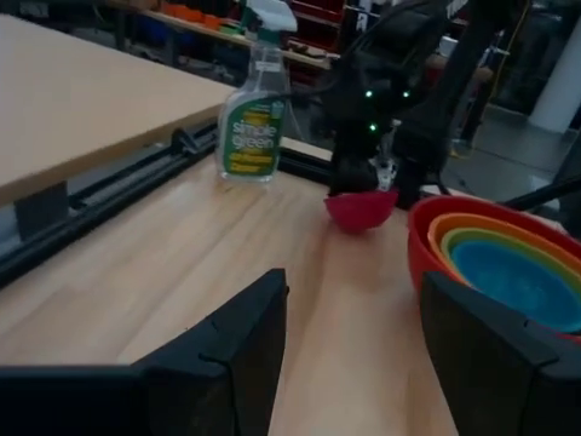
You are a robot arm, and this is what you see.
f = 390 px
The camera sees the point at (552,251) at a depth of 46.8 centimeters.
The range from the camera to the point at (366,403) is 34.1 centimeters.
For the point at (361,22) versus the point at (363,369), closer to the camera is the point at (363,369).
The point at (297,202) sits deeper in the scene than the point at (567,310), by 23.1 centimeters.
In camera coordinates, the point at (326,384) has a depth of 35.2 centimeters.
The estimated distance from the point at (326,384) to the point at (297,202) is 34.2 centimeters.
